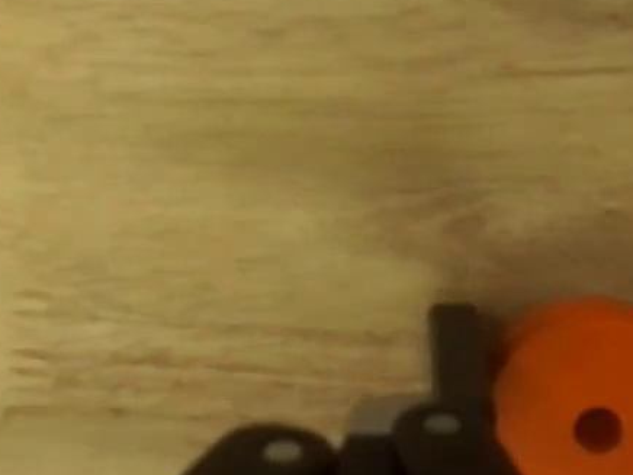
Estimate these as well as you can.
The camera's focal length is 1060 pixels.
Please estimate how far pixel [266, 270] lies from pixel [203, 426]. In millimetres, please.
28 mm.
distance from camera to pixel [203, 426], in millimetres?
176 mm.
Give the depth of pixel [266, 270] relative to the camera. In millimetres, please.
169 mm.
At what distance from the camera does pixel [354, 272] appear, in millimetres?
169 mm.
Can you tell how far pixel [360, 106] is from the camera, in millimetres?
163 mm.
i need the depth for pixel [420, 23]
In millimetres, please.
160 mm.
